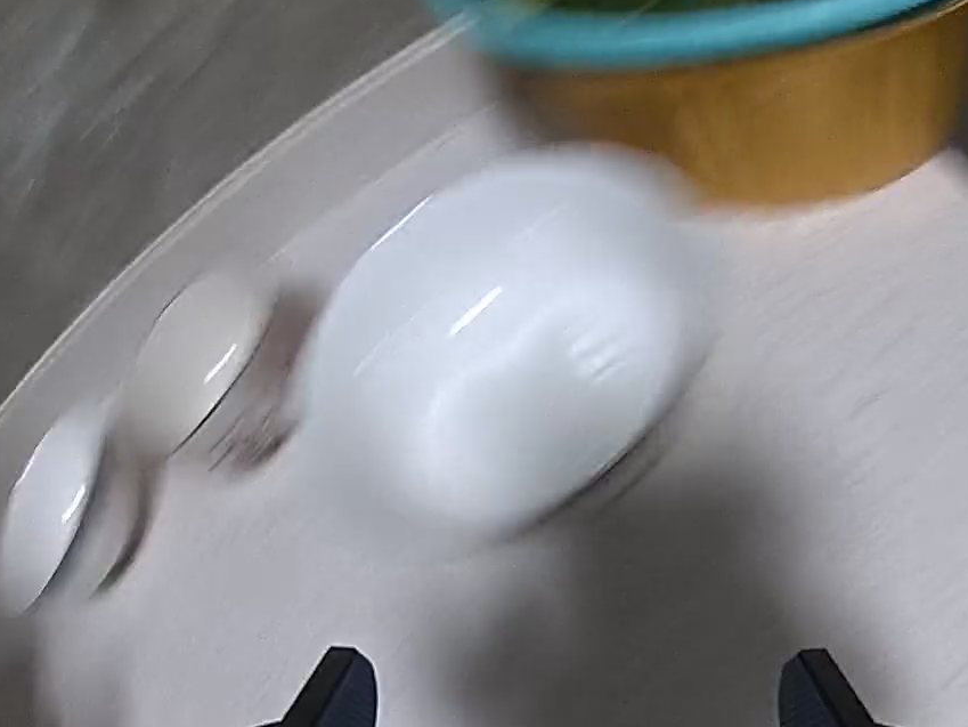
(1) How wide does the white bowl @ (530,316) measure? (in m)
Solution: ~0.175 m
